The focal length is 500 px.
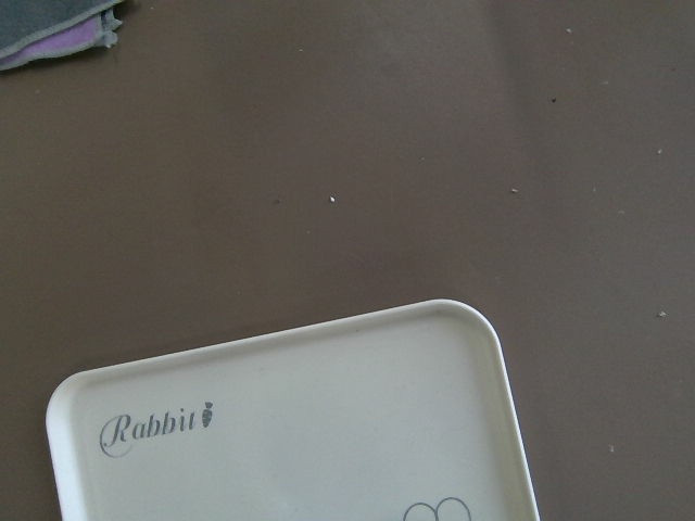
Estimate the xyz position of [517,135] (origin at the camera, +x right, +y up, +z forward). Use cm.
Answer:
(10.4, 7.7, 31.1)

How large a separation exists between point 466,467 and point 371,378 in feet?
0.256

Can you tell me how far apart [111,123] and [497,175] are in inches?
10.61

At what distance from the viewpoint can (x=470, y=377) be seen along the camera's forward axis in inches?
12.14

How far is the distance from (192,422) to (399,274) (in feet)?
0.560

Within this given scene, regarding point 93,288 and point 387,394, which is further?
point 93,288

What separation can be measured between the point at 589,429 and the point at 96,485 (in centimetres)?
32.7

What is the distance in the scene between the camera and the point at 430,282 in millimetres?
316

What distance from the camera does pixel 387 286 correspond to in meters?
0.321

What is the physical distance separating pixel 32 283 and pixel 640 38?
1.435 feet

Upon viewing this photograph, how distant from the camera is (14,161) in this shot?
0.370 m

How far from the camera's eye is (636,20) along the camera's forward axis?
30.1 centimetres

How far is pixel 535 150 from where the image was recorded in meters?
0.308

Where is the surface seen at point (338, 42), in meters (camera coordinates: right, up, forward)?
(-0.007, 0.143, 0.332)

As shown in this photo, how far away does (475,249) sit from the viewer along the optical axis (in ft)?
1.025

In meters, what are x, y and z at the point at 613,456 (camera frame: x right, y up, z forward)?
(0.156, -0.117, 0.295)

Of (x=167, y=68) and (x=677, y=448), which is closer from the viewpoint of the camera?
(x=677, y=448)

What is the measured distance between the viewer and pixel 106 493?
346mm

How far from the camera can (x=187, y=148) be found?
0.347 metres

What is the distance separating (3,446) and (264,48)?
0.341 m
